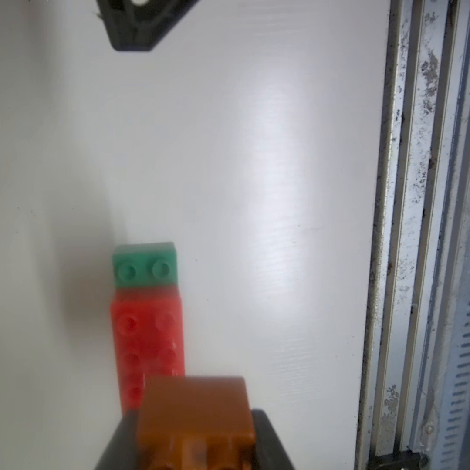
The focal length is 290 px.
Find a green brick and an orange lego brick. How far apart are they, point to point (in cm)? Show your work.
Green brick: at (145, 267), depth: about 14.4 cm
Orange lego brick: at (196, 434), depth: about 7.5 cm
Difference in the image plane: about 4.6 cm
Depth difference = 14.4 - 7.5 = 6.9 cm
Straight-line distance = sqrt(difference in the image plane^2 + depth difference^2) = sqrt(4.6^2 + 6.9^2) = 8.3 cm
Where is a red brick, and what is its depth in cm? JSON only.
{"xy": [147, 343], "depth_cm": 14.2}
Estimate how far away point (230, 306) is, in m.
0.258
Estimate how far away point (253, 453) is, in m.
0.076
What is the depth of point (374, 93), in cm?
23.0
